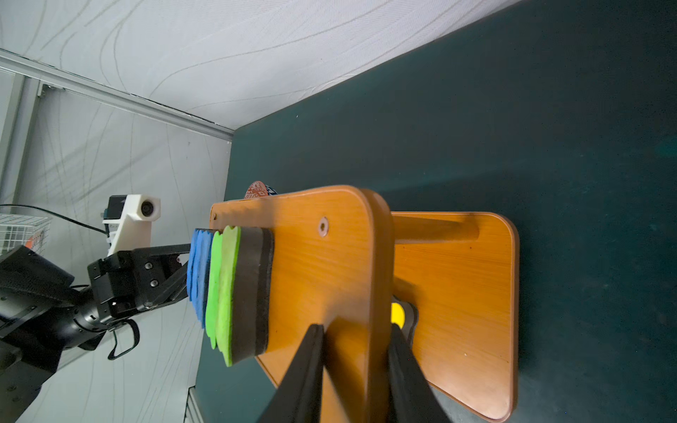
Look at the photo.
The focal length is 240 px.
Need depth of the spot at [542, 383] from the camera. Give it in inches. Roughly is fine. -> The depth is 7 in.
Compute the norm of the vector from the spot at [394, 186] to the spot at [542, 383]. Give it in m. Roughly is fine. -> The distance is about 0.20 m.
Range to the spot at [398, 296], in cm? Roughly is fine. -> That's 24 cm.
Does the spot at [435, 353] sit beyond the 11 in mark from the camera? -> no
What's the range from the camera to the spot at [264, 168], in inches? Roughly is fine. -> I'd estimate 21 in.
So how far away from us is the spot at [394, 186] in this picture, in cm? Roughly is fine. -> Estimated at 29 cm.
